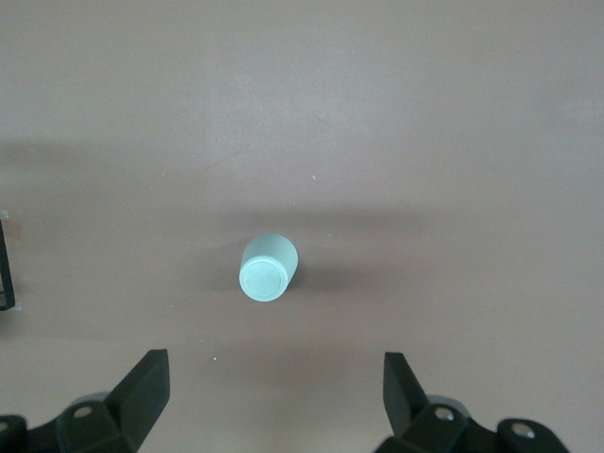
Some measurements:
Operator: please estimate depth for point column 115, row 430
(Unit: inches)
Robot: ~4.2 in
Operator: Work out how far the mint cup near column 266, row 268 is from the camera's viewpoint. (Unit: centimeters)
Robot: ~41.5 cm
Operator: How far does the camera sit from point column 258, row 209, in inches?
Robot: ~19.2 in
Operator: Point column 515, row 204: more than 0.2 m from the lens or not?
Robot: Yes
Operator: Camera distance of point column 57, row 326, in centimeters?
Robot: ~52.3 cm
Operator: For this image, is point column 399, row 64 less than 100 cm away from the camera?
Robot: Yes
